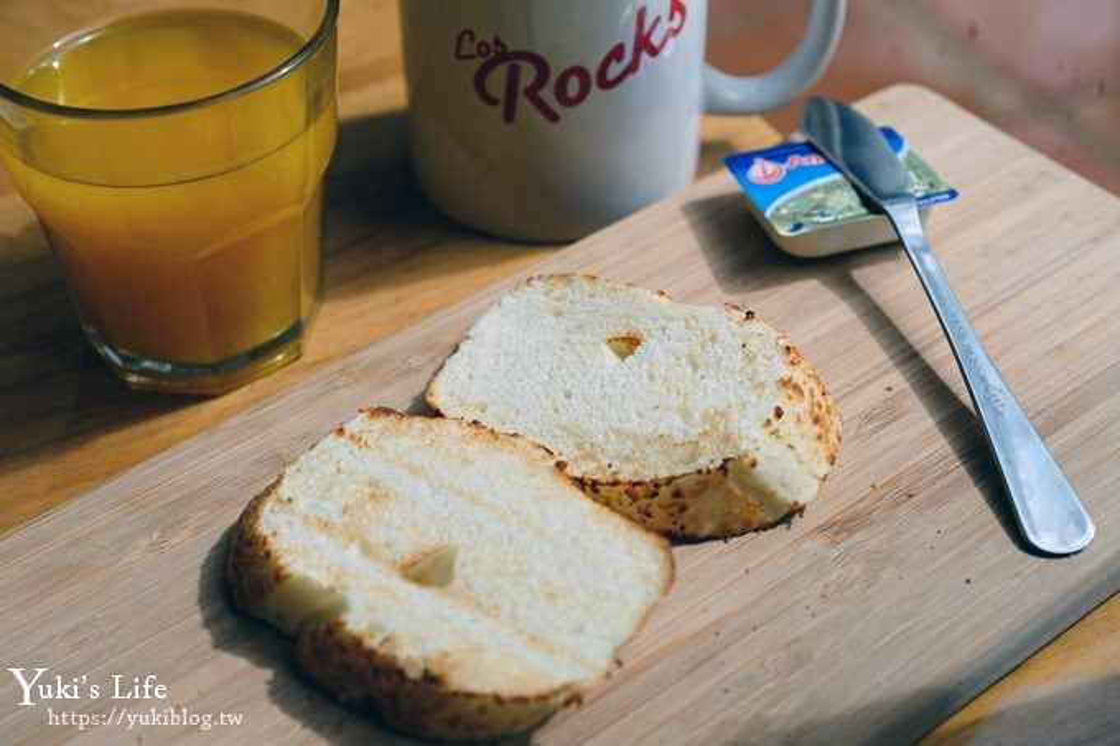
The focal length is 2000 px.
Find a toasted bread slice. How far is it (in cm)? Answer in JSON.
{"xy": [442, 575], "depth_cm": 47.1}
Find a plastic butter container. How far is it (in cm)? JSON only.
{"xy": [822, 196], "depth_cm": 57.7}
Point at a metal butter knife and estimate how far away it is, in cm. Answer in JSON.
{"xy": [982, 376], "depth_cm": 52.2}
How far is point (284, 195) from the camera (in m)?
0.53
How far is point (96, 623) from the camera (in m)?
0.48
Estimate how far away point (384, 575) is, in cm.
46.8
